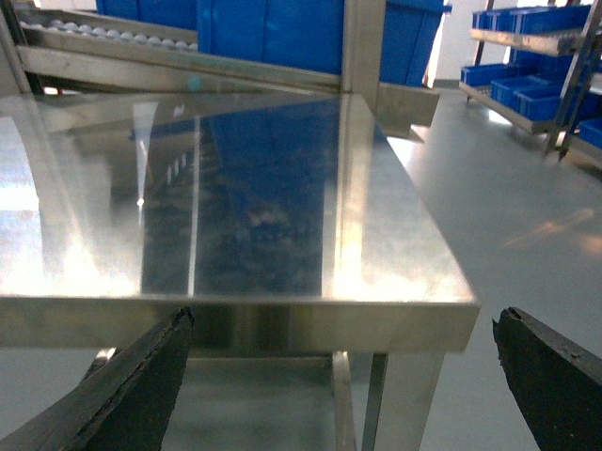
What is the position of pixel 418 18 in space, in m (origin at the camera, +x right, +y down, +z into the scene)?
(0.206, -0.402, 0.693)

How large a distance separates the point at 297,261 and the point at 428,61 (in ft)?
2.162

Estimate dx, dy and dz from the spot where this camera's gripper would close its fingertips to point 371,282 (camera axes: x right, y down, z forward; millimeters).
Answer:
(26, 4, 108)

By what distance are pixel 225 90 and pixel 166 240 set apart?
1.711 feet

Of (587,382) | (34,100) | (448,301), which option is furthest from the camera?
(34,100)

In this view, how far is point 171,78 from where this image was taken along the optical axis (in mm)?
682

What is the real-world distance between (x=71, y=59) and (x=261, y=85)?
337 mm

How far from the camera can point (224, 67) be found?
702 millimetres

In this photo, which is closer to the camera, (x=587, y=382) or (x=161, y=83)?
(x=587, y=382)

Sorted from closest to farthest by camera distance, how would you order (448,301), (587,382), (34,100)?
(587,382) → (448,301) → (34,100)

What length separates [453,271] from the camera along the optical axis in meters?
0.218

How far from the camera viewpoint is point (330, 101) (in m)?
0.634

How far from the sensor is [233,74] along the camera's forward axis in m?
0.707

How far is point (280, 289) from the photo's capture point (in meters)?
0.204

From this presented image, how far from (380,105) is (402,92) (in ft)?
0.155

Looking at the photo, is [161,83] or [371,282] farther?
[161,83]

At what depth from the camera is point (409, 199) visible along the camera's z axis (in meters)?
0.305

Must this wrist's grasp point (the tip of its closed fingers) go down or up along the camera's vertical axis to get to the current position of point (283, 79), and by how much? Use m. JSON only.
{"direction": "up", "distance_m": 0.317}

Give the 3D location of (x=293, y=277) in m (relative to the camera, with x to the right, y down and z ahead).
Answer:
(-0.008, 0.025, 0.213)

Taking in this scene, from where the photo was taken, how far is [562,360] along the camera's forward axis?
76mm

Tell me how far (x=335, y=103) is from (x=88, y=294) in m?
0.505

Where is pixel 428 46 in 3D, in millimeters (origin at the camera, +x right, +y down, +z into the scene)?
(232, -360, 715)

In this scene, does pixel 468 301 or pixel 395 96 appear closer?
pixel 468 301

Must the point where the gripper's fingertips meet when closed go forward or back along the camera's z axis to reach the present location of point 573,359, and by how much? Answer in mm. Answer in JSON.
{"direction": "back", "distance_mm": 25}

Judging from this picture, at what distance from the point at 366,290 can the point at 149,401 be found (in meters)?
0.138

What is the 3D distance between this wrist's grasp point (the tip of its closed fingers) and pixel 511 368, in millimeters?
43

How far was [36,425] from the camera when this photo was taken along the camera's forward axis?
2.55 inches
